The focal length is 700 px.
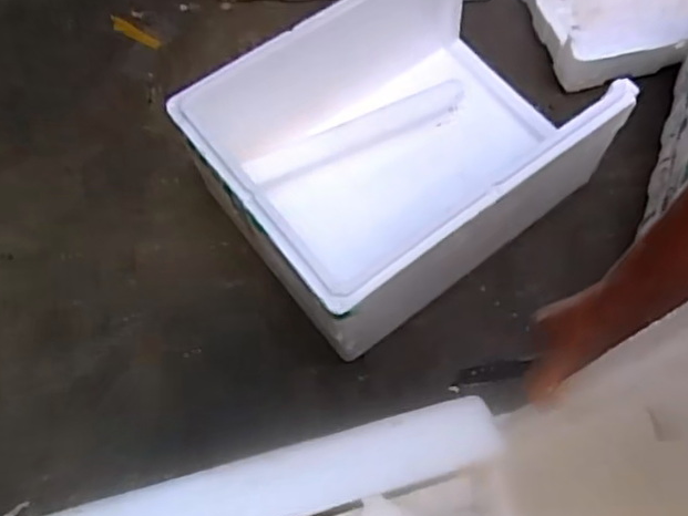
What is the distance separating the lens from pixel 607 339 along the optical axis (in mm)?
479

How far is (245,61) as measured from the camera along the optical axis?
109.1 cm

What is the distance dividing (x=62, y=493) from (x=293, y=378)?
403 millimetres

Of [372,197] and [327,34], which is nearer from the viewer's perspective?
[327,34]

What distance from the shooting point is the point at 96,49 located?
143.8 centimetres

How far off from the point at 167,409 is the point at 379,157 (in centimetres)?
58.3

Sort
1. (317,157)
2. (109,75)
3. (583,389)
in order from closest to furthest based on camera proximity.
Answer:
(583,389), (317,157), (109,75)

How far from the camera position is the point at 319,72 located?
117.9 cm

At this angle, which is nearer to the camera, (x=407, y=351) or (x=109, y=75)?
(x=407, y=351)

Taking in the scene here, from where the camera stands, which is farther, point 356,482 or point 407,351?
point 407,351

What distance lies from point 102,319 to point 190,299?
0.483 feet

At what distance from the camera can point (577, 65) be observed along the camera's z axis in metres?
1.267

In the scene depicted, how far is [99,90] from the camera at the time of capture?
1419 mm

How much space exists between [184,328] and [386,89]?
55.8 cm

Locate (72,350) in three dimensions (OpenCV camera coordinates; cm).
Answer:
(-45.5, 15.5, 122.0)

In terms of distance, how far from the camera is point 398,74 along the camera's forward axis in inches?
50.99

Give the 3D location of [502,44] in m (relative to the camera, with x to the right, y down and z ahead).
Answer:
(0.336, -0.453, 1.458)

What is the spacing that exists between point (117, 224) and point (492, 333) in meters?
0.691

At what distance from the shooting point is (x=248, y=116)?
1.148 meters

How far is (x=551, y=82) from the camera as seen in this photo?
144.4cm

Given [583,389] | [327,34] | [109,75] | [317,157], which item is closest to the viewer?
[583,389]

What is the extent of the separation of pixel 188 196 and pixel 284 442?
0.481m

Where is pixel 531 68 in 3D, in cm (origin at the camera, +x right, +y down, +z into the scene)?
(39.7, -40.2, 145.1)
